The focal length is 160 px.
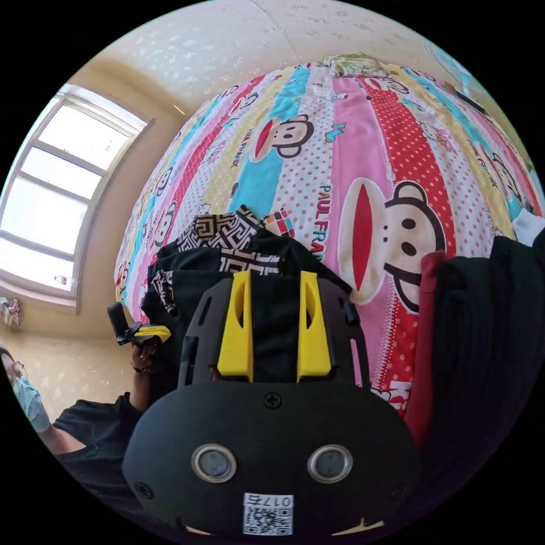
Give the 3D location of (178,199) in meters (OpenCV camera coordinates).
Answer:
(-0.320, -0.265, 0.445)

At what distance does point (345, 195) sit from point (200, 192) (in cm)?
37.6

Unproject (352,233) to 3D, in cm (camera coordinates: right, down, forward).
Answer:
(11.5, -6.5, 21.0)

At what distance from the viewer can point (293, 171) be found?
0.913 feet

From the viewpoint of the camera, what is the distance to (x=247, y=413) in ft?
0.133

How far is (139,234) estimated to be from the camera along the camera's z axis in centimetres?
58.4

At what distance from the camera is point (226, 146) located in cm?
39.1

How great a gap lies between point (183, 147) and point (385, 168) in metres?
0.927

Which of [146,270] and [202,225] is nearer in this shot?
[202,225]

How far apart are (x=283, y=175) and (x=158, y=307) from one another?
425mm

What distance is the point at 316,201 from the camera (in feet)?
0.809

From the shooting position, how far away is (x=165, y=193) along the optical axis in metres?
0.536

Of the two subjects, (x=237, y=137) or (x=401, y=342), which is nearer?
(x=401, y=342)

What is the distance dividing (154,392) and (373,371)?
606 millimetres

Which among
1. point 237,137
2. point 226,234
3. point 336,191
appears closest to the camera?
point 336,191

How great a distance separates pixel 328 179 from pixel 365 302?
216 millimetres

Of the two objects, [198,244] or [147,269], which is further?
[147,269]

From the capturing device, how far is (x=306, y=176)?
0.865ft

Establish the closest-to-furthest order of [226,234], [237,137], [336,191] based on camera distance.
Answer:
[336,191] < [226,234] < [237,137]

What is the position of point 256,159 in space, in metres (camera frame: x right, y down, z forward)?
(-0.040, -0.285, 0.322)

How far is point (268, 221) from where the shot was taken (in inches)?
11.02

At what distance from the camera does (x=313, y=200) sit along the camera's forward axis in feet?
0.818

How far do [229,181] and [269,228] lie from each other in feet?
0.643
